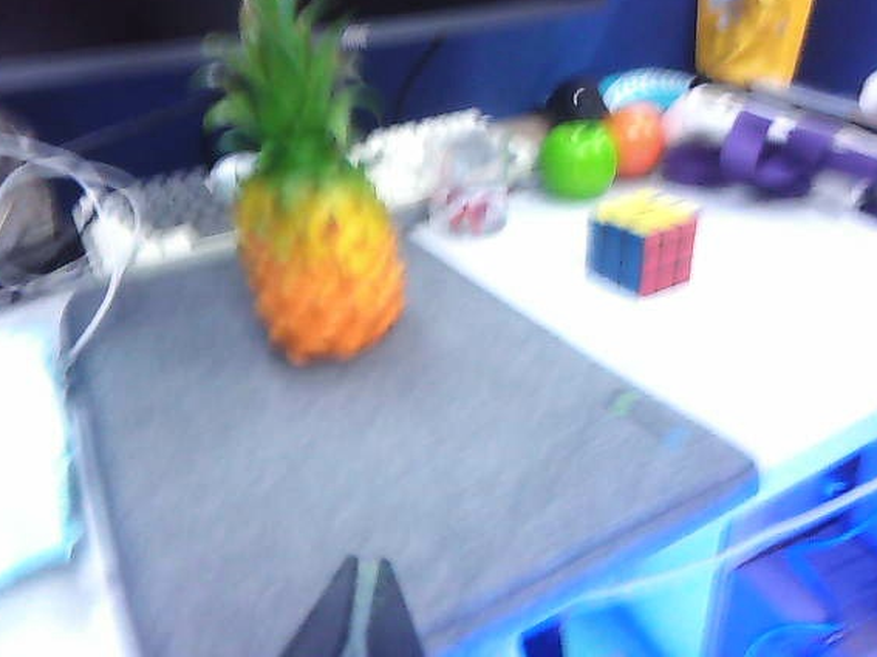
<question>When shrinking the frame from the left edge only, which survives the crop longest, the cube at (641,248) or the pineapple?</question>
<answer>the cube</answer>
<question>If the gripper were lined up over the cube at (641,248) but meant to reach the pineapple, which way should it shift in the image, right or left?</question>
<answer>left</answer>
